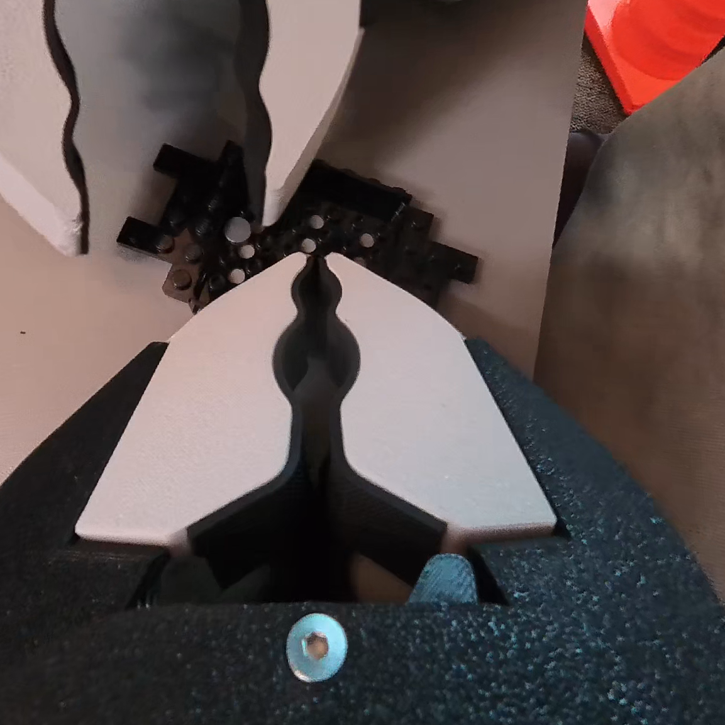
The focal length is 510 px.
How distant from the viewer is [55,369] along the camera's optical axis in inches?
4.96

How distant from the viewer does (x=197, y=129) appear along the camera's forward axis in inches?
5.59

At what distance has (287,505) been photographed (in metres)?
0.075

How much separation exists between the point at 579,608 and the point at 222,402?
5.5cm

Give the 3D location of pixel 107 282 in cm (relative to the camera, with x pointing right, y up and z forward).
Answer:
(-7.1, 2.3, 13.1)

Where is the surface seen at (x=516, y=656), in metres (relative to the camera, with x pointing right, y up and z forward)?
(0.014, -0.027, 0.055)

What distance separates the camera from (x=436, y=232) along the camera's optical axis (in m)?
0.156

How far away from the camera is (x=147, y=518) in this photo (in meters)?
0.067

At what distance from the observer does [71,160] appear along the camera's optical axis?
95 millimetres

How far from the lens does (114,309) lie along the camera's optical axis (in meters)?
0.131

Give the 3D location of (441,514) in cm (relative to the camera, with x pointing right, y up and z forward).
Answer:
(1.0, -1.9, 7.0)

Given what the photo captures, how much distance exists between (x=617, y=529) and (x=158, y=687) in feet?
0.182

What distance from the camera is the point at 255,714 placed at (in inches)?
1.95

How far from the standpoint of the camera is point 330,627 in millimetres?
56

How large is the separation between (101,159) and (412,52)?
0.354ft
